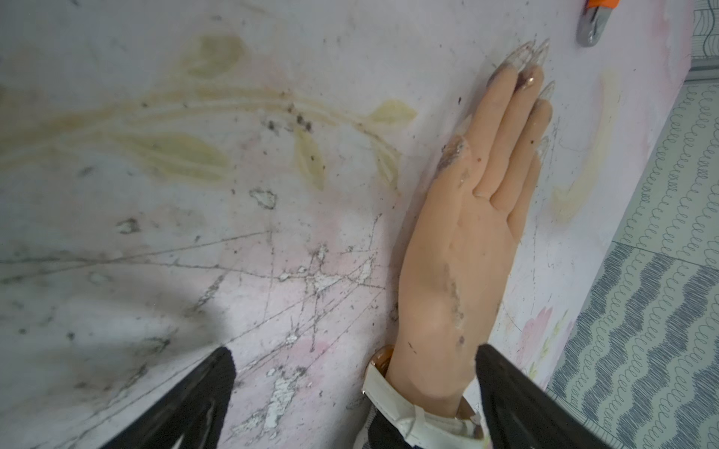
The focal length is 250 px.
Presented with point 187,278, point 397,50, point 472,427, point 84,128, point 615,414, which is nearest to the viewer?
point 84,128

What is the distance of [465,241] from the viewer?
126 millimetres

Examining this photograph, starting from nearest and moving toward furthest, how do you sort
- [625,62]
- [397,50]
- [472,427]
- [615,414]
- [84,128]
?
1. [84,128]
2. [397,50]
3. [472,427]
4. [625,62]
5. [615,414]

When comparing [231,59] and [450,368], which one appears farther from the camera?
[450,368]

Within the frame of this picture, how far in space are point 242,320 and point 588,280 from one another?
1.978 feet

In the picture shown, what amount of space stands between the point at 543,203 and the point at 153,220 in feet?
0.986

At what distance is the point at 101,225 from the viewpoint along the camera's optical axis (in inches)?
2.81

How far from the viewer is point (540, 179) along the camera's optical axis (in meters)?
0.227

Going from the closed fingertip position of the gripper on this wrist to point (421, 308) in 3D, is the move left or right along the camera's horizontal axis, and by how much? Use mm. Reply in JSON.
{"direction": "right", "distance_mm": 31}

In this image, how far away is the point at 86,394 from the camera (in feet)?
0.264

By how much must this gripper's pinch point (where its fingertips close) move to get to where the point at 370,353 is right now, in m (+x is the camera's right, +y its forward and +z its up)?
(0.010, 0.063, -0.028)

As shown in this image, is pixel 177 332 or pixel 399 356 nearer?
pixel 177 332

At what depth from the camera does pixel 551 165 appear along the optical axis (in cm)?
23.2

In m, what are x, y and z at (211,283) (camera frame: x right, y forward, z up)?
(-0.053, 0.093, -0.022)

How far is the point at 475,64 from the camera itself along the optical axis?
0.139 meters

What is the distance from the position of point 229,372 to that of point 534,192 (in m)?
0.260

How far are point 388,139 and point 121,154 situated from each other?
0.317 feet

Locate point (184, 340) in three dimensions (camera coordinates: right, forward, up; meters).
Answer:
(-0.063, 0.093, -0.042)

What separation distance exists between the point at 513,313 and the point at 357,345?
0.229 m

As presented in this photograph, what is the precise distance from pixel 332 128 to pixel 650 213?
0.743m

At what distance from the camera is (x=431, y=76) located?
123mm

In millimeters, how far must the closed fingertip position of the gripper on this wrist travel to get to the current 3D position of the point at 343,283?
39

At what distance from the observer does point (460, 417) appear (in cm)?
14.4

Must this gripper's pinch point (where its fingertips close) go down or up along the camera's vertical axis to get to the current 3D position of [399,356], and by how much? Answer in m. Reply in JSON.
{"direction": "down", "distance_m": 0.019}

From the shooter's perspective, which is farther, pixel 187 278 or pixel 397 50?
pixel 397 50

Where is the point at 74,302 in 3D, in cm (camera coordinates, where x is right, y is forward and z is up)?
(-8.1, 7.3, -2.3)

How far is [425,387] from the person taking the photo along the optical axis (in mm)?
130
